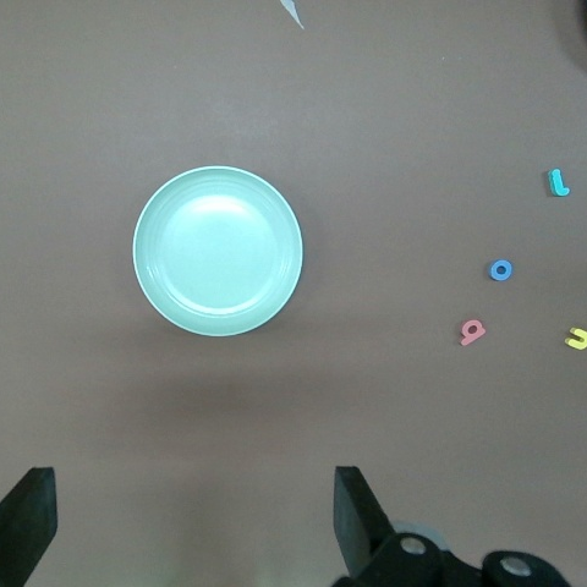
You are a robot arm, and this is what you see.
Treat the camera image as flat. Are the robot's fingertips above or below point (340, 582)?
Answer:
Above.
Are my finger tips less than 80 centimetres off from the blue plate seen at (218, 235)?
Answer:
Yes.
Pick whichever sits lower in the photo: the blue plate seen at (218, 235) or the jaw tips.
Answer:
The jaw tips.
